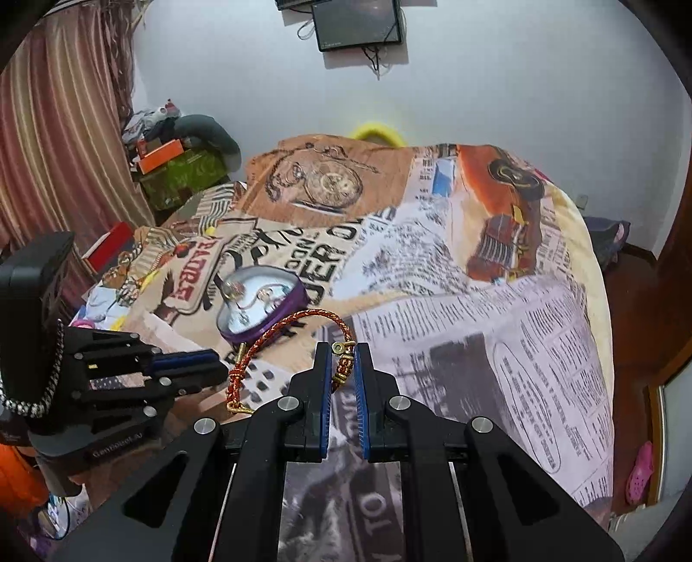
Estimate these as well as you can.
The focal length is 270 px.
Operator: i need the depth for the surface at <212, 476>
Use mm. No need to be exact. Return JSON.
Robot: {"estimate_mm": 53}
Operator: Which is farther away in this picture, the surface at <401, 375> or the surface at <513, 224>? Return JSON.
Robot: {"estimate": "surface at <513, 224>"}
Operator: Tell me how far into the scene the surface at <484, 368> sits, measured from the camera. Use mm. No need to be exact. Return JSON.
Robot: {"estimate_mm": 197}
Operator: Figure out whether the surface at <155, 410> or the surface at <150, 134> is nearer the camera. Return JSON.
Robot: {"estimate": "surface at <155, 410>"}
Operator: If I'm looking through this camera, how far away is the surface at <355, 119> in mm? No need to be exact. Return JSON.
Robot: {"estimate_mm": 1196}
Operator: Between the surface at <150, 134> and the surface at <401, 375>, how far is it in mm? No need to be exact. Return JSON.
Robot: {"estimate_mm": 1765}
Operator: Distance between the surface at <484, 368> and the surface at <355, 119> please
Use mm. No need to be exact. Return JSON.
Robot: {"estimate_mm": 1368}
